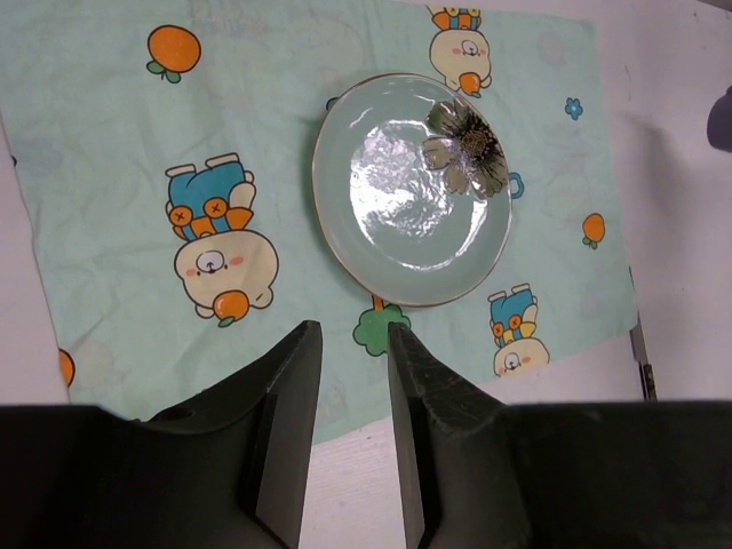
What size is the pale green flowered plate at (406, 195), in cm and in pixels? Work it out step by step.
Real size ≈ 20.1 cm
Edge pixels: (411, 74), (411, 305)
Size in pixels = 305 - 74 = 231 px
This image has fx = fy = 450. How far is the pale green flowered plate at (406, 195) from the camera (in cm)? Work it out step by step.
Depth = focal length * real size / size in pixels = 450 * 20.1 / 231 = 39.2 cm
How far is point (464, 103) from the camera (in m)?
0.41
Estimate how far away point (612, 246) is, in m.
0.51
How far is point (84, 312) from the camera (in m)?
0.29
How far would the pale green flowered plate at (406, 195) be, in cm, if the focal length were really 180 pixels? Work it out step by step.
Depth = focal length * real size / size in pixels = 180 * 20.1 / 231 = 15.7 cm
